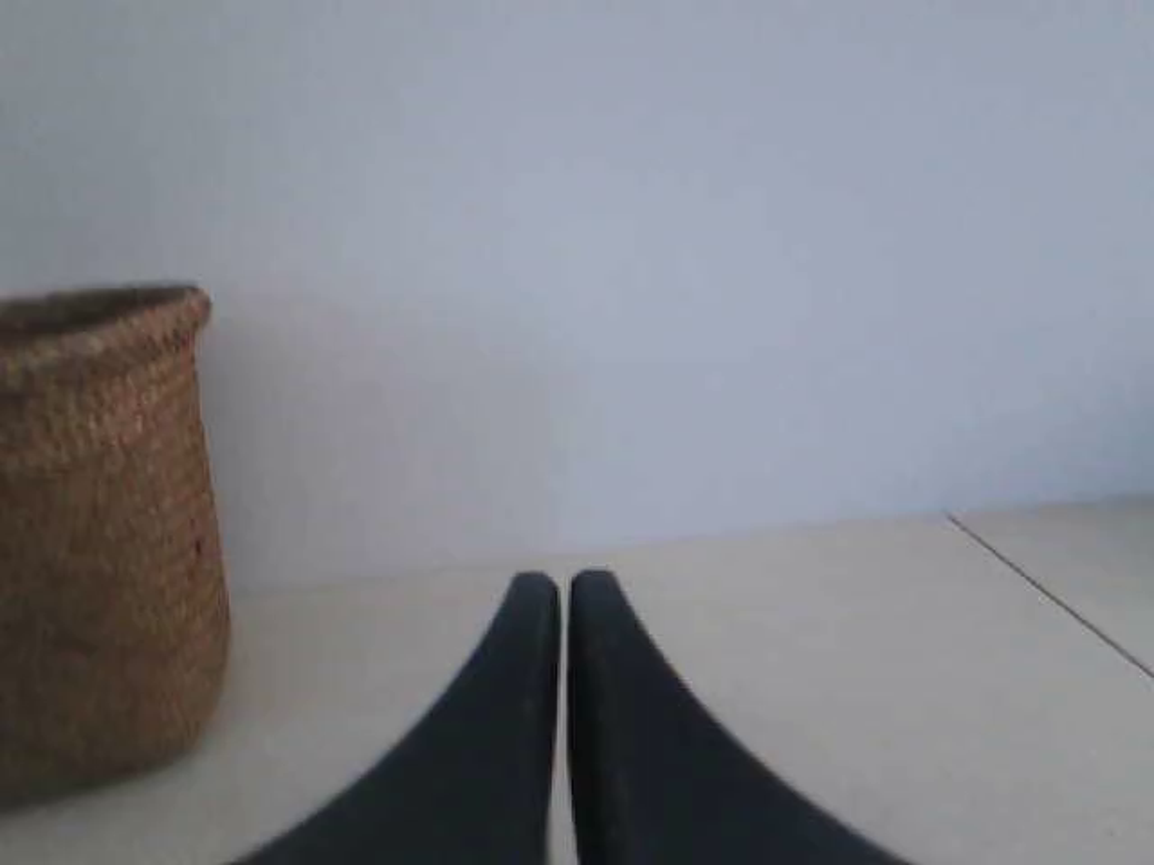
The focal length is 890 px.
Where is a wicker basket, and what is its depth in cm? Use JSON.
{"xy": [107, 523], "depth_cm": 45.3}
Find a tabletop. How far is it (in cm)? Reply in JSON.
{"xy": [1055, 584], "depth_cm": 60.4}
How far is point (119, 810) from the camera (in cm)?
47.5
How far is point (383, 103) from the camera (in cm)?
59.0
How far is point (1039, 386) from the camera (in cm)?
69.0
